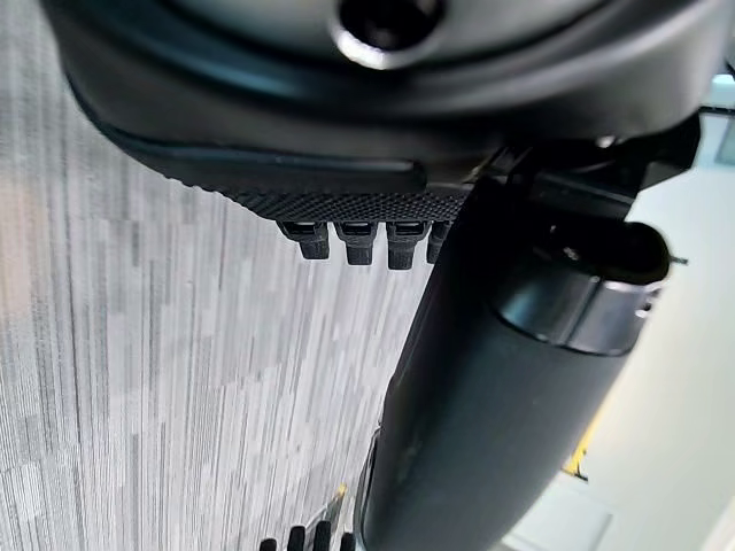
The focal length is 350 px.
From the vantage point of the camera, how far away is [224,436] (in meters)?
1.07

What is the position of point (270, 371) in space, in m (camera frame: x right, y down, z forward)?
(-0.384, 0.276, 1.173)

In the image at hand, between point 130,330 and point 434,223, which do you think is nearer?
point 434,223

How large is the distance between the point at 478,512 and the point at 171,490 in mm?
1181

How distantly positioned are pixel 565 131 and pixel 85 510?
1099 millimetres

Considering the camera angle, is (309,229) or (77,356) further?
(77,356)

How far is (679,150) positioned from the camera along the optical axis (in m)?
0.05

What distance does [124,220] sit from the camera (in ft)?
2.16

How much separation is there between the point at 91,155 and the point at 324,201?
2.376 feet

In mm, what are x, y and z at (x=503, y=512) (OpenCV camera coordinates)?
(22, 42, 65)

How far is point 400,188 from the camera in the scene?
0.213 ft

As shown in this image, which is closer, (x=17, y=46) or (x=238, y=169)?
(x=238, y=169)

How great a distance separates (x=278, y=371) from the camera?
1.21m

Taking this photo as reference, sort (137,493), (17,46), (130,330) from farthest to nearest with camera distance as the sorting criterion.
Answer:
(137,493) > (130,330) > (17,46)

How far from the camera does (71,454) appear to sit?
694mm

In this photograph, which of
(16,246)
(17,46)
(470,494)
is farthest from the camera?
(16,246)

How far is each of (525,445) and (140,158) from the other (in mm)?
82

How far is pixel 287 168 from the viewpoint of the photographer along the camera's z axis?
6.1 centimetres

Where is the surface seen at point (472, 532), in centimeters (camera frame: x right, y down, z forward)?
(1.7, 4.6, 6.6)

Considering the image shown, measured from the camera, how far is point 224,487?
3.731 ft

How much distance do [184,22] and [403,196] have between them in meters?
0.05

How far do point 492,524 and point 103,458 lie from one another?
0.99 m

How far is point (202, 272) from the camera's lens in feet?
2.76
